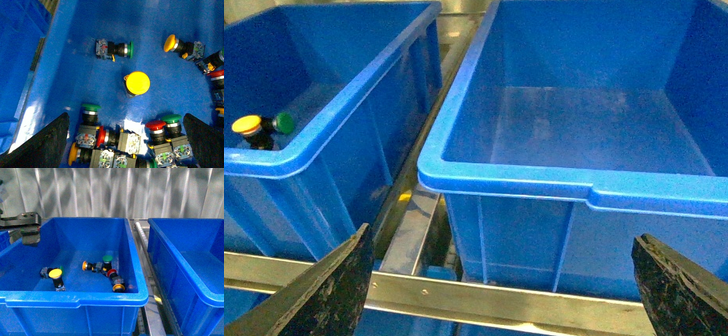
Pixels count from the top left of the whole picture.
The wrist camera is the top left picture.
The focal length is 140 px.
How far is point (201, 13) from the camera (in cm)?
31.7
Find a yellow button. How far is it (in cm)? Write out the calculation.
Position in the image: (138, 83)
Edge pixels: (125, 83), (149, 83)
Apparent span = 149 − 125 = 24 px
True span ≈ 3.6 cm
Distance = focal length × true span / apparent span = 140 × 3.6 / 24 = 21.0 cm
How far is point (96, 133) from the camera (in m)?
0.245
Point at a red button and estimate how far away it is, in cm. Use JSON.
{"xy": [155, 124], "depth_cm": 23.8}
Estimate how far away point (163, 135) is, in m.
0.236
